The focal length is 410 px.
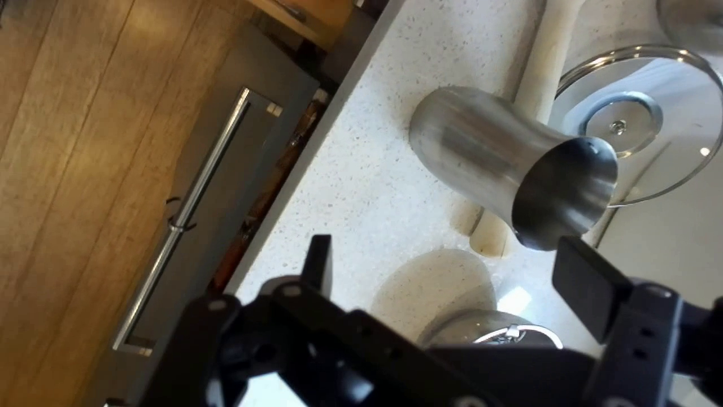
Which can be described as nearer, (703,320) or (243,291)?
(703,320)

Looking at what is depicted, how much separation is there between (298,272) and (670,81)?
0.413m

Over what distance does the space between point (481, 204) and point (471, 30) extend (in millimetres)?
164

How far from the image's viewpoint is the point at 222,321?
0.327 ft

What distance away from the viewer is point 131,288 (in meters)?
1.363

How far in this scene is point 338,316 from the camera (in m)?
0.097

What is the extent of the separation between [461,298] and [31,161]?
119.6 cm

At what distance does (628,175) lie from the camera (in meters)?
0.503

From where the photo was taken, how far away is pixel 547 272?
539 millimetres

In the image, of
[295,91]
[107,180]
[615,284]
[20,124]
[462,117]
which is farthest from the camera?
[107,180]

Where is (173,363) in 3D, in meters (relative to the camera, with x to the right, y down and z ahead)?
(-0.040, 0.033, 0.087)

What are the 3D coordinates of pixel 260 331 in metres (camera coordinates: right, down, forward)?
(-0.028, 0.034, 0.111)

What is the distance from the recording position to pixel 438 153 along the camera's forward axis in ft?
1.118

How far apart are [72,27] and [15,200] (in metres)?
0.502

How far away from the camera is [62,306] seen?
1.308 m

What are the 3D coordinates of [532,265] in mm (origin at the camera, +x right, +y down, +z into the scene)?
(212, 77, 524)

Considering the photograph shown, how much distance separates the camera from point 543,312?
1.876ft

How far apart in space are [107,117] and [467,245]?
1075mm

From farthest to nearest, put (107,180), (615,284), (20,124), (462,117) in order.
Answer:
(107,180), (20,124), (462,117), (615,284)

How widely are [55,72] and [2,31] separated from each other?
4.88 inches

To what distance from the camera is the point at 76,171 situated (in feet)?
3.783

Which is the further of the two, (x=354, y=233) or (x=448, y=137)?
(x=354, y=233)

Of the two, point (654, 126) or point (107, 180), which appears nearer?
point (654, 126)
